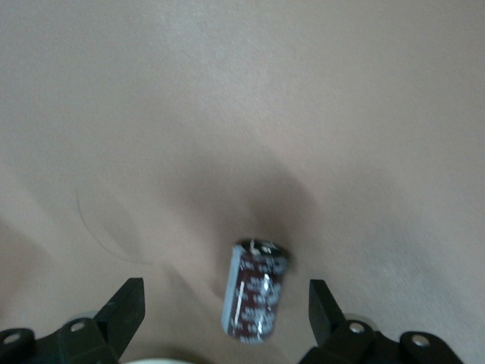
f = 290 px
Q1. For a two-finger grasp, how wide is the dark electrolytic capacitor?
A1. About 2.8 centimetres

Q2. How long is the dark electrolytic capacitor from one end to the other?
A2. About 5.3 centimetres

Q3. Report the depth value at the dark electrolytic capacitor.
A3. About 14.9 centimetres

